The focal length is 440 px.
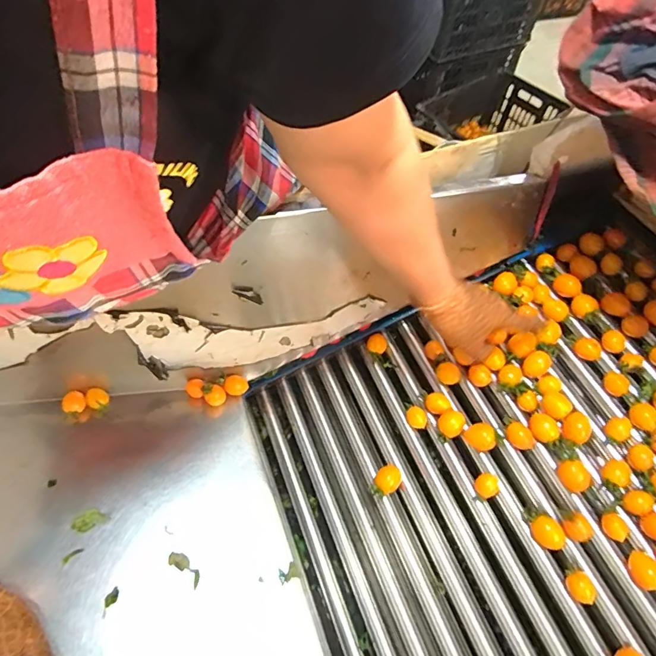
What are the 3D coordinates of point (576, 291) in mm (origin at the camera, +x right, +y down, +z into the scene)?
(317, -47, 561)

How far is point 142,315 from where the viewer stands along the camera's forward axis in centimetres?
48.0

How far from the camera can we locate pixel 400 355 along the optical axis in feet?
1.964

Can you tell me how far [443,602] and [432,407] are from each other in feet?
0.683

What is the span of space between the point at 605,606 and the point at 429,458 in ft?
0.706

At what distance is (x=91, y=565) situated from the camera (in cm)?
42.4

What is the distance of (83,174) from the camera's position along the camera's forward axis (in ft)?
0.504

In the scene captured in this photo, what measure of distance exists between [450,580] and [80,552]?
379mm

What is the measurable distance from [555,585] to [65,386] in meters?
0.574

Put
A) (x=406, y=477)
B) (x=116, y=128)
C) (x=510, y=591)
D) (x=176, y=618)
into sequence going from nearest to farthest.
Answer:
(x=116, y=128), (x=176, y=618), (x=510, y=591), (x=406, y=477)

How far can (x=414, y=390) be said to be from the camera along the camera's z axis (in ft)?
1.869

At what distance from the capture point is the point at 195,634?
0.410 meters

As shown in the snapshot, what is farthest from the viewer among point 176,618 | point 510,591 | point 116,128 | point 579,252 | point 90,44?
point 579,252

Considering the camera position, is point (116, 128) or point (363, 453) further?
point (363, 453)

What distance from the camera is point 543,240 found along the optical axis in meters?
0.594

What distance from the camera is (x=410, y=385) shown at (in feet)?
1.883

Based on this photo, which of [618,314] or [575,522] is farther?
[618,314]

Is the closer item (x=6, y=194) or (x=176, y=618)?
(x=6, y=194)

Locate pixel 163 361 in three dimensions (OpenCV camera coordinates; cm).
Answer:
(-19.4, 4.0, 52.0)

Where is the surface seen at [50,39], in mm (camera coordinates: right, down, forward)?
(-75, -78, 118)

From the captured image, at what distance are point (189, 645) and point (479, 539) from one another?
30.9cm

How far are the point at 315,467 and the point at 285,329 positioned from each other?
0.183 meters

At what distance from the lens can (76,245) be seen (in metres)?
0.180
